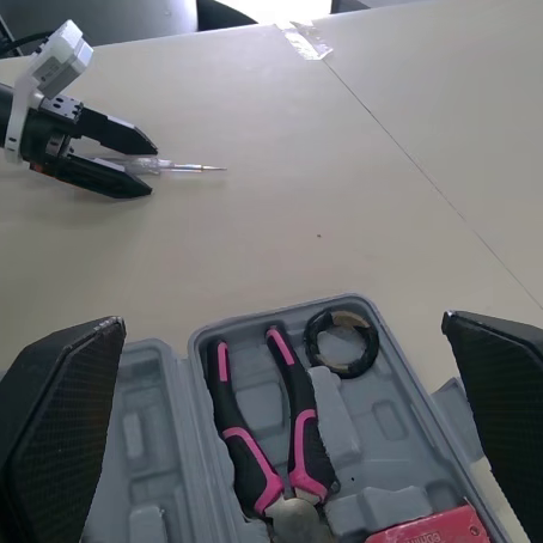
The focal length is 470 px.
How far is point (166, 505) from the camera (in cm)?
23.1
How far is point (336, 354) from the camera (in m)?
0.290
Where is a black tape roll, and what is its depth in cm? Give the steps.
Pixel: (325, 319)
Opposite edges: (307, 326), (374, 357)
Size in pixels = √((374 - 307)² + (357 - 326)²) = 74 px
True size ≈ 4.5 cm
Distance = focal length × true size / size in pixels = 470 × 4.5 / 74 = 28.6 cm
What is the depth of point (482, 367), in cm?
8.8
